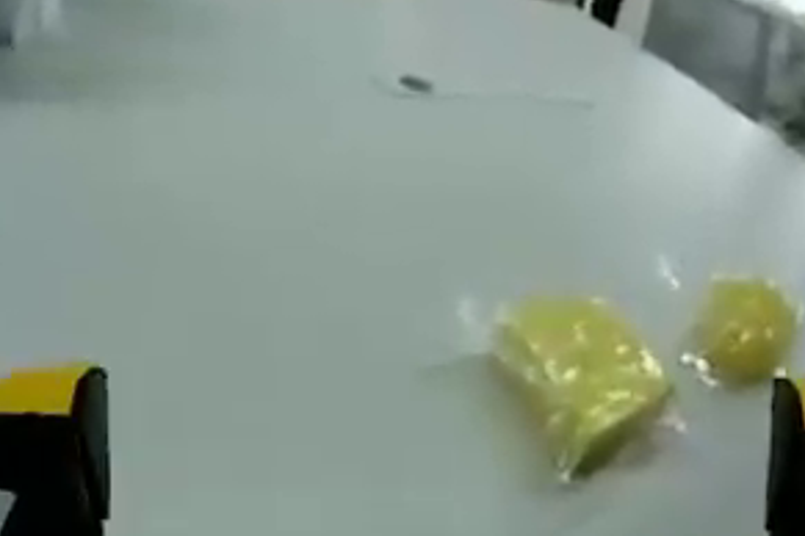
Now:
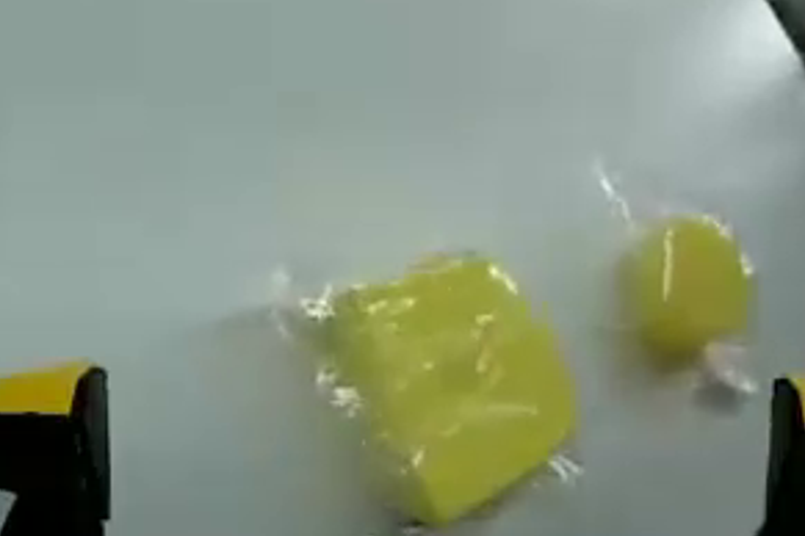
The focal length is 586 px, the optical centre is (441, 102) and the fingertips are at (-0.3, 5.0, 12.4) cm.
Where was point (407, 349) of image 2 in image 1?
[549, 342]
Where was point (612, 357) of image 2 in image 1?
[700, 377]
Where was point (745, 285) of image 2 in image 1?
[799, 322]
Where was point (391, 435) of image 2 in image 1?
[550, 389]
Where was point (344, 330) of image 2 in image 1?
[513, 331]
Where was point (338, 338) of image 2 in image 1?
[511, 336]
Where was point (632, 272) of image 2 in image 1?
[701, 327]
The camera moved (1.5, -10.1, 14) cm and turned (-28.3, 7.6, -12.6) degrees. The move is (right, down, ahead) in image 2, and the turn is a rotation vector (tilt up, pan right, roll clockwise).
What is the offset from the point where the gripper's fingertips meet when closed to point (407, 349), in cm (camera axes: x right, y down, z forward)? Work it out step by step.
Same point in image 1: (549, 342)
Lens distortion: large, but it mostly cancels out here
Without the rotation = (549, 342) rotated by (28.3, -7.6, 12.6) degrees = (445, 49)
Disparity in y = 49 - 349 = -300 px
Pixels from centre = 49 - 102 = -53 px
Depth = (focal length × move down - pixels from centre × move ahead) / disparity = (586 × (-10.1) - (-53) × 14) / (-300) = (-5918.6 - (-742)) / (-300) = -5176.6 / (-300) = 17.3 cm
Right of the camera ≈ -1.1 cm
Down from the camera ≈ 7.8 cm
Offset = (right, down, depth) - fingertips = (-1.1, 7.8, 17.3) - (-0.3, 5.0, 12.4) = (-0.8, 2.8, 4.9) cm
Is that point where the fingertips would close? no
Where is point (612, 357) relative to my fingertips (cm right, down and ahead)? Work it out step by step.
Same point in image 1: (700, 377)
Lens distortion: too large to triangulate
Depth ≈ 27.4 cm
Right of the camera ≈ 8.9 cm
Down from the camera ≈ 13.2 cm
Offset = (right, down, depth) - fingertips = (8.9, 13.2, 27.4) - (-0.3, 5.0, 12.4) = (9.2, 8.2, 15.0) cm
Is that point where the fingertips would close? no
